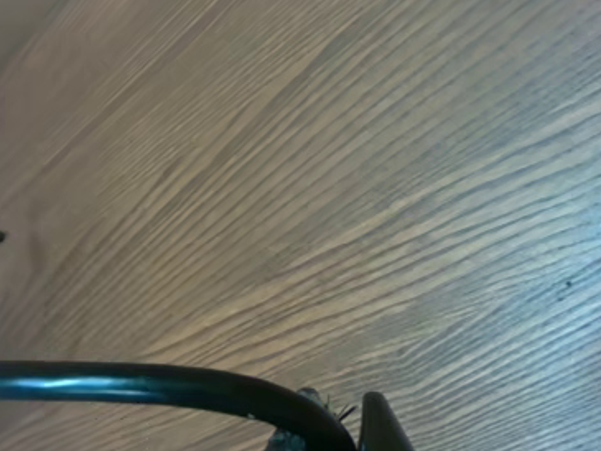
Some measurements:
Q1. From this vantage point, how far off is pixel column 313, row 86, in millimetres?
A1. 339 millimetres

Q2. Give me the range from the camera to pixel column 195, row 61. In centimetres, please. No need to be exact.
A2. 41 centimetres

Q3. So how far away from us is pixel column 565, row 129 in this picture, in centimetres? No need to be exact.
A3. 24 centimetres

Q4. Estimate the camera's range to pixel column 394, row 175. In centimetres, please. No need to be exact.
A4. 29 centimetres

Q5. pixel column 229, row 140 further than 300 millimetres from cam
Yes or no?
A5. yes

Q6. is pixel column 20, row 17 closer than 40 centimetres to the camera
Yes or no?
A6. no

